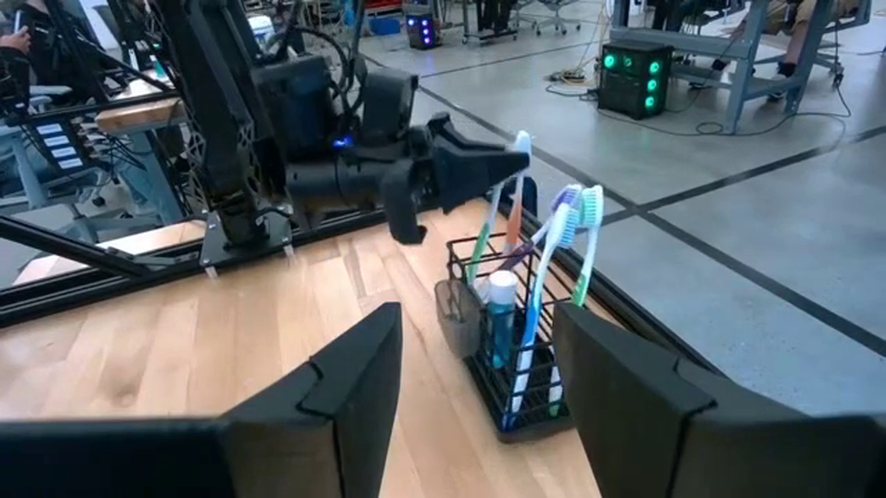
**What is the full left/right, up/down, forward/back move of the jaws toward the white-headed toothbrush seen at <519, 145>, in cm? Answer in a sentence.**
In the end effector's own frame, reaching the white-headed toothbrush seen at <519, 145> takes a move of 5.2 cm right, 0.4 cm up and 27.1 cm forward.

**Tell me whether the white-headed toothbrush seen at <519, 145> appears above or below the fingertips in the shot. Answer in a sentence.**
The white-headed toothbrush seen at <519, 145> appears above the fingertips in the shot.

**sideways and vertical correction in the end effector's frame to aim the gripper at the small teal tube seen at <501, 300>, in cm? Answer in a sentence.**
Aligning the claw with the small teal tube seen at <501, 300> in the gripper frame takes 3.6 cm right and 10.8 cm down.

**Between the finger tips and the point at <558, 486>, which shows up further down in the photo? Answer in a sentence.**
In the photo, the point at <558, 486> appears further down.

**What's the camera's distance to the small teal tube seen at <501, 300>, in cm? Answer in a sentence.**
From the viewpoint of this photo, the small teal tube seen at <501, 300> is 35.0 cm away.

